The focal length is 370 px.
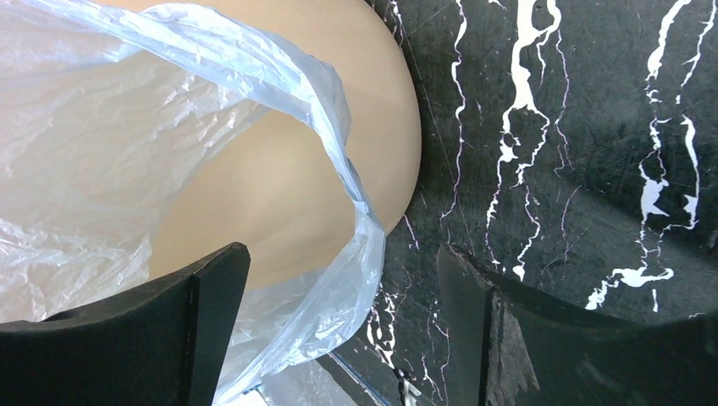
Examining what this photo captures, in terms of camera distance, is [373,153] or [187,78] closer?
[187,78]

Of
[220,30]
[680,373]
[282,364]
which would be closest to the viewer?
[680,373]

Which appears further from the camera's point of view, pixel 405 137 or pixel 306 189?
pixel 405 137

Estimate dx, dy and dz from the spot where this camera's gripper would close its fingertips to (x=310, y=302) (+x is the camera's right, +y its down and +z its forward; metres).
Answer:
(-0.015, 0.026, 0.019)

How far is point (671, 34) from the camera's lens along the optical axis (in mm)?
129

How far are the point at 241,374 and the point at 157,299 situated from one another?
98mm

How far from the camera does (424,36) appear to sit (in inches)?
8.22

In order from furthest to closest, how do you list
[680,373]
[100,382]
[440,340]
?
[440,340], [100,382], [680,373]

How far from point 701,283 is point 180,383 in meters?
0.191

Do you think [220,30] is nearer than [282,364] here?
Yes

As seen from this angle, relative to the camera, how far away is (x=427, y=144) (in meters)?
0.234

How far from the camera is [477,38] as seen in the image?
0.185 metres

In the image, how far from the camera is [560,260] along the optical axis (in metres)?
0.189

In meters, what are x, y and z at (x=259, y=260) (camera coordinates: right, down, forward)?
(-0.045, 0.024, 0.166)

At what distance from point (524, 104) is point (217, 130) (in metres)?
0.141

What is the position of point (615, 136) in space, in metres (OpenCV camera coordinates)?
(0.107, -0.029, 0.152)

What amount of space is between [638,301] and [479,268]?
109 mm

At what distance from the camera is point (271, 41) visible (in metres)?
0.110

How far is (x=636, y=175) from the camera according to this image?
0.496ft

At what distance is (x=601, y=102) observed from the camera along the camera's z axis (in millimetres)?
152

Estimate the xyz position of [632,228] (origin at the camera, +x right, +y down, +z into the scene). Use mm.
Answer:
(119, 10, 159)

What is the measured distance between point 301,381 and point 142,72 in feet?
2.016

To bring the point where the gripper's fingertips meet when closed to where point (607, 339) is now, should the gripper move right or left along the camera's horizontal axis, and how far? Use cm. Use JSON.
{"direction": "right", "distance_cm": 4.2}

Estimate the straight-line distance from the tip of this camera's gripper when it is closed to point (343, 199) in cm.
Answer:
3.5

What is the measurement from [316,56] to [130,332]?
14.3 cm

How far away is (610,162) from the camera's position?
0.157 metres

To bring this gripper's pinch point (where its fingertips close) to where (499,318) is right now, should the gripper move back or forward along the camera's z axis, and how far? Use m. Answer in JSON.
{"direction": "back", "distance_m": 0.063}
